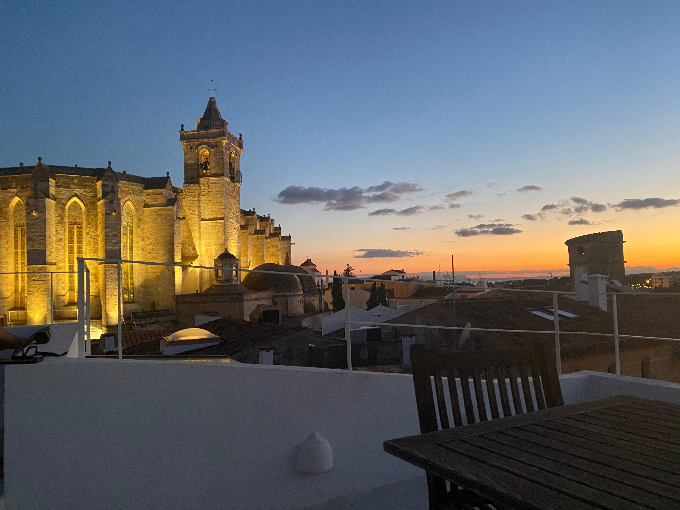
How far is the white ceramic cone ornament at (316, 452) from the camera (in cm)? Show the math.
Opposite edges: (314, 431), (314, 473)
True size ≈ 27.3 cm
Apparent size = 473 - 431 = 42 px
Focal length ≈ 460 px
Distance = focal length × true size / apparent size = 460 × 27.3 / 42 = 299.0 cm
